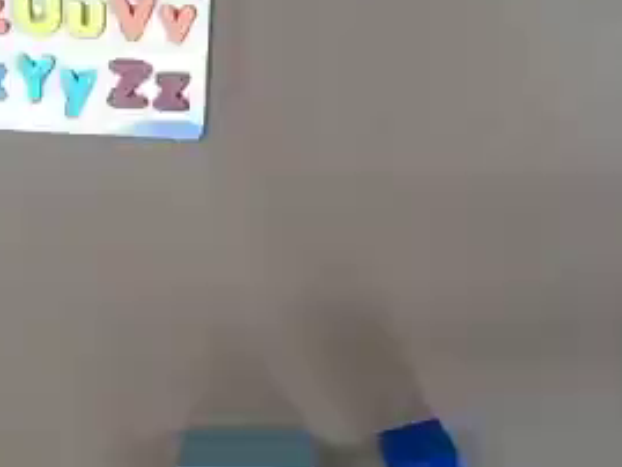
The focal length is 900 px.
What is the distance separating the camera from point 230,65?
615mm

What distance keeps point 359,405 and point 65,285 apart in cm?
22.9

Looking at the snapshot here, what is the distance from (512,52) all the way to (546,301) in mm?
177

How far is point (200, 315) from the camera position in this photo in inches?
25.06

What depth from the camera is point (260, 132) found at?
2.042ft

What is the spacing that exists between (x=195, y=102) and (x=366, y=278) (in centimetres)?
17.1

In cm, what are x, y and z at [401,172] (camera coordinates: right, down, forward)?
(6.1, -4.2, 63.4)

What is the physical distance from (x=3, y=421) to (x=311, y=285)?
246 mm

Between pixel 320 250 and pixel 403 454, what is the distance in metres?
0.153

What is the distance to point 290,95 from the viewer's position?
24.43 inches

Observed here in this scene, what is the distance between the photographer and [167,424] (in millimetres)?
646

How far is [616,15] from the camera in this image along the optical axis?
0.630m

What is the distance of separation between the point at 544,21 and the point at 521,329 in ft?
0.701

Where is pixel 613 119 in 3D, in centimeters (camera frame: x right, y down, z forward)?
(20.7, -7.8, 63.9)

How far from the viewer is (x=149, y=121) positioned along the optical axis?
61.5 centimetres

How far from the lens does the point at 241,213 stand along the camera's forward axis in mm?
629

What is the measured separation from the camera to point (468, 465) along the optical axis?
2.188 ft

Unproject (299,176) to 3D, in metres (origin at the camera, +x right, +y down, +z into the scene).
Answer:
(-0.009, -0.038, 0.628)
